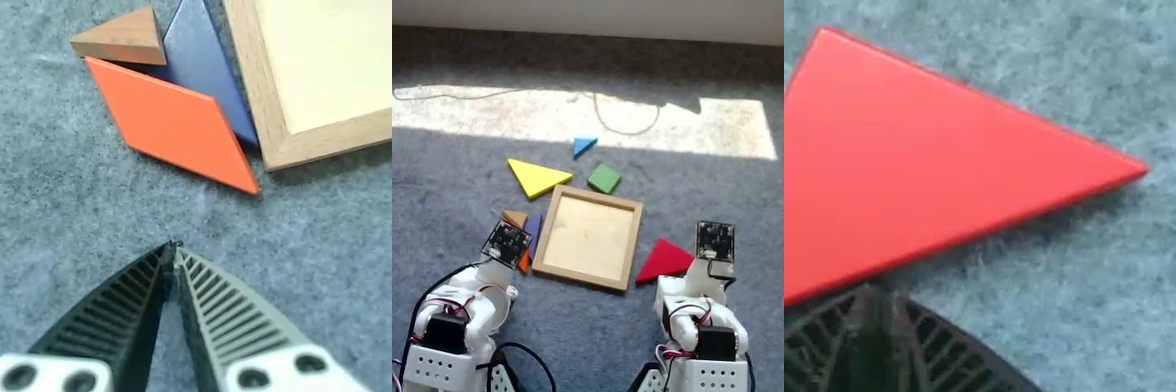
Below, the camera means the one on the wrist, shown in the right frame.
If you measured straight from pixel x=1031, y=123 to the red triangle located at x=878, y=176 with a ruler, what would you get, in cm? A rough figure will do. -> 3 centimetres
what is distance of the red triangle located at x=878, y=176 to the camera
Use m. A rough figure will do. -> 0.13 metres
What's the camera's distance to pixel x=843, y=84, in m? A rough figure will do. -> 0.13 metres
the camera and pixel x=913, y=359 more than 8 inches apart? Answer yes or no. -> no
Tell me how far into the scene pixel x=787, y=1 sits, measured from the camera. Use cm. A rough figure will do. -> 14 centimetres
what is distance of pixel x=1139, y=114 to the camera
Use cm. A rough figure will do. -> 14 centimetres
